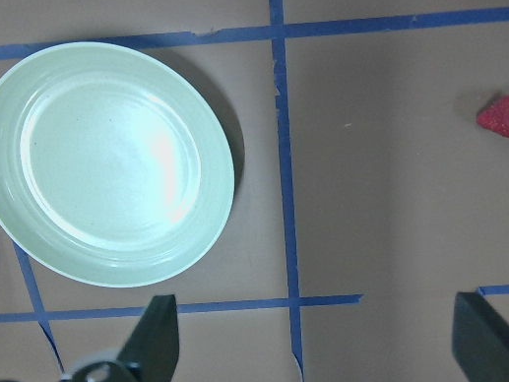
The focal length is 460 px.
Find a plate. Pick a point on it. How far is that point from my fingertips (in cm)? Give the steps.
Where the fingertips would meet: pixel (314, 304), depth ~ 15.9 cm
Plate: pixel (106, 173), depth ~ 37.0 cm
Ahead = object depth - fingertip depth = 37.0 - 15.9 = 21.1 cm
Right of the fingertips ~ -15.2 cm
Down from the fingertips ~ -5.4 cm
Total distance = sqrt(ahead**2 + right**2 + down**2) = sqrt(21.1**2 + (-15.2)**2 + (-5.4)**2) = 26.6 cm
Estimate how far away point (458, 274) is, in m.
0.412
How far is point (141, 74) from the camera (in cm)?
33.3
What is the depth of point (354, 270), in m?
0.411
